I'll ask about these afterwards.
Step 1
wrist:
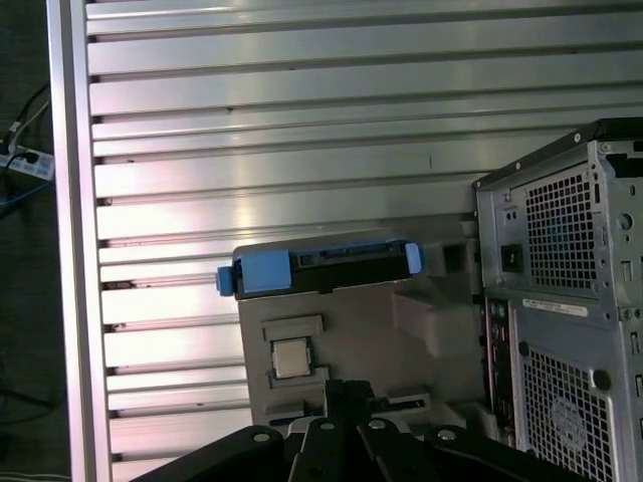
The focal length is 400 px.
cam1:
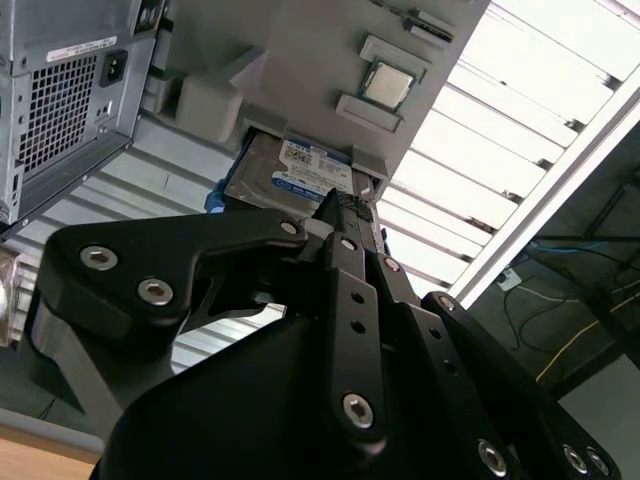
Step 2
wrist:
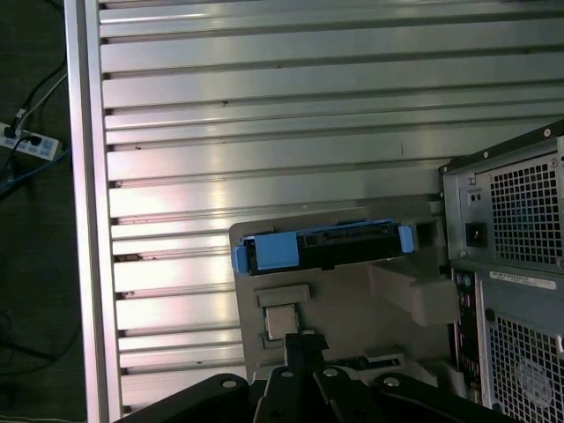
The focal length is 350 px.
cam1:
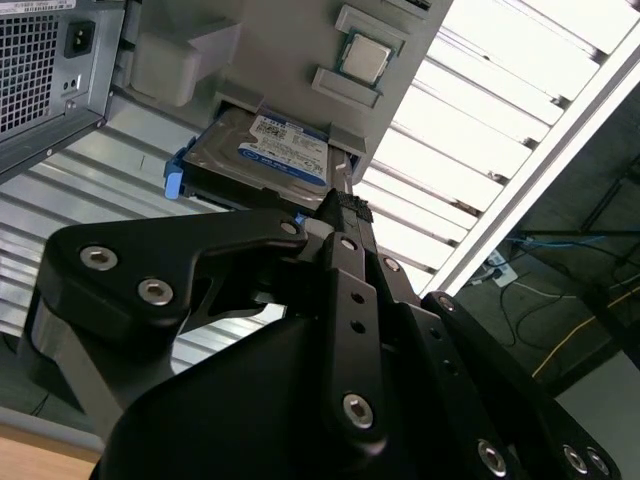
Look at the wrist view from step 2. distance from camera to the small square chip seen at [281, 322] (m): 0.356
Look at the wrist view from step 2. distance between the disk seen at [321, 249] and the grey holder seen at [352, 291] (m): 0.166
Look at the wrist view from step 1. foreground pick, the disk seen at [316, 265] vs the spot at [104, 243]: disk seen at [316, 265]
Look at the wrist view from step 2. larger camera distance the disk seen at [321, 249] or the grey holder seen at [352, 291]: grey holder
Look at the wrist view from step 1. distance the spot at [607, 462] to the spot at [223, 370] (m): 0.294
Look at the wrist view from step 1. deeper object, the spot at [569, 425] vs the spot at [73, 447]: spot at [73, 447]
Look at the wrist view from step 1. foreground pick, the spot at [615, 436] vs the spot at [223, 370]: spot at [615, 436]
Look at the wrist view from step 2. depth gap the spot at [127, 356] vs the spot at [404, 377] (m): 0.258
